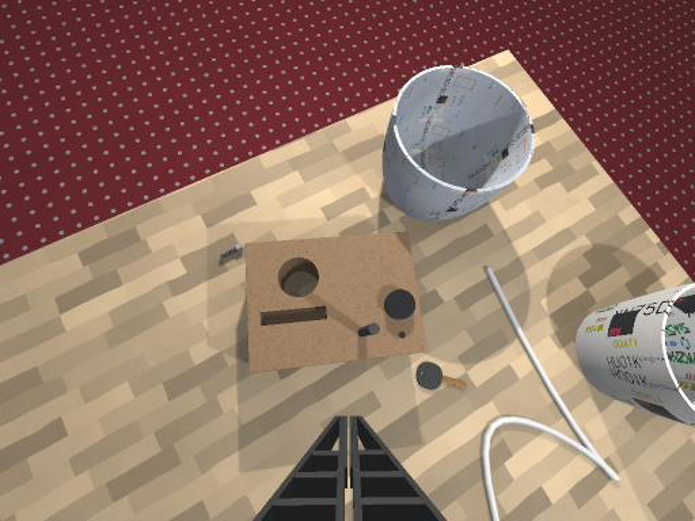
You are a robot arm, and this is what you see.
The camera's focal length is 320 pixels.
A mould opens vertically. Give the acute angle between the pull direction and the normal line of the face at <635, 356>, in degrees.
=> 85°
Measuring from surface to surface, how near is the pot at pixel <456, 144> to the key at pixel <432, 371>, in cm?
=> 15.7 centimeters
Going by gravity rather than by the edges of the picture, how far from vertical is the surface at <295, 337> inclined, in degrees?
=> 90°
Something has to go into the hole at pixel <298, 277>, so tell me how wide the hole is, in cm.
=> 3.8 centimeters
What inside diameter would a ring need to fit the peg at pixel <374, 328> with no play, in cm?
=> 0.8 centimeters
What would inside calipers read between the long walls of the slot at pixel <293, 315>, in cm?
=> 1.2 centimeters
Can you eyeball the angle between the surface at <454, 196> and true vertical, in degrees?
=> 1°
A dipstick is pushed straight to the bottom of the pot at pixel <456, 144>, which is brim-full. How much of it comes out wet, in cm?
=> 10.3 centimeters
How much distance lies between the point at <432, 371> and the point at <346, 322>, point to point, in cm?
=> 12.3 centimeters
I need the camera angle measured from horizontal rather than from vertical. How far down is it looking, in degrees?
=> 74°
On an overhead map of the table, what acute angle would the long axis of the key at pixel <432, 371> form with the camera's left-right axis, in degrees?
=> 15°
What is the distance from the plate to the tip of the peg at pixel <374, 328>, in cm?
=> 6.4 centimeters
